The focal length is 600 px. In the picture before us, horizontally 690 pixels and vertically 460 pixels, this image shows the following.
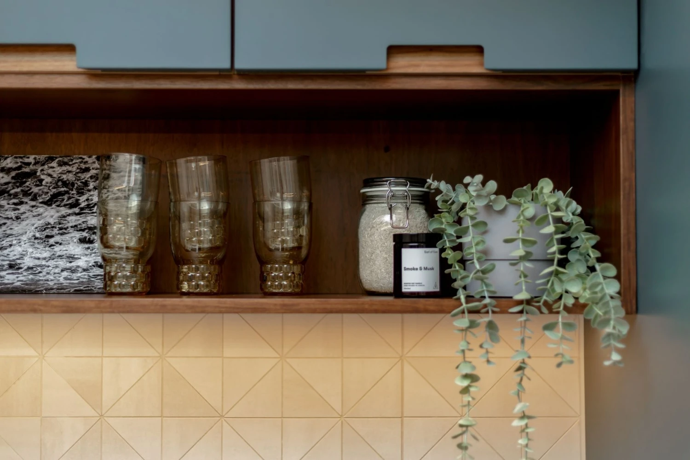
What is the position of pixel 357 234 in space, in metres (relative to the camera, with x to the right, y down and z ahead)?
(0.02, 0.01, 1.16)

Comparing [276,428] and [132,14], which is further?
[276,428]

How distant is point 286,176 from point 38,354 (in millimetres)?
666

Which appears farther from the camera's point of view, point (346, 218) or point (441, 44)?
point (346, 218)

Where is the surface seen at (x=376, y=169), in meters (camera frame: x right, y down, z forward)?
(0.06, -0.12, 1.18)

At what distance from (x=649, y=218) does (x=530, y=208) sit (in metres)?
0.18

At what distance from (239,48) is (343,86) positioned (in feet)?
0.54

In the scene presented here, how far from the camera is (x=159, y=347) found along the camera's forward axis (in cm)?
123

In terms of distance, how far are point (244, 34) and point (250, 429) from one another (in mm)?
772

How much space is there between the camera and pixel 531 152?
46.5 inches

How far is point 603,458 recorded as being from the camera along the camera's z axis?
1.10 metres

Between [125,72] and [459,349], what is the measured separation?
65cm

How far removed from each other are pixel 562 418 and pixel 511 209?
1.76ft

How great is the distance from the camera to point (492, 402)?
1223 millimetres

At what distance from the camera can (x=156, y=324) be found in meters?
1.23

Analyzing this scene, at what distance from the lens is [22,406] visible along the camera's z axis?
1.22 metres

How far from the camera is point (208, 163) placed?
1028mm

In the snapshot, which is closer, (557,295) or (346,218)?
(557,295)

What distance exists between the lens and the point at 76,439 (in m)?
1.22

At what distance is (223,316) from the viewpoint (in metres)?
1.23

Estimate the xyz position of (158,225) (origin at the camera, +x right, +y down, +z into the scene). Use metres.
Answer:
(-0.37, -0.01, 1.19)
